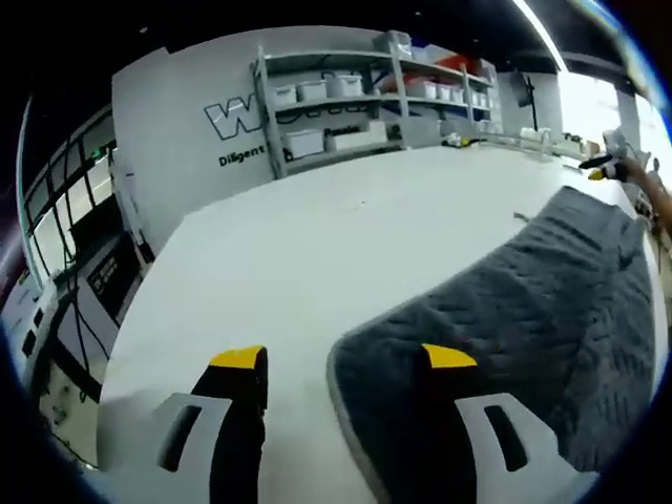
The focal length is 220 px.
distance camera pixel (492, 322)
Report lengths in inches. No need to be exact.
5 inches

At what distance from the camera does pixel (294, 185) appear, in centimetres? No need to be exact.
72 centimetres

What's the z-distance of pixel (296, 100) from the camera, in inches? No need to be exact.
76 inches

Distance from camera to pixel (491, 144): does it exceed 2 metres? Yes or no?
no

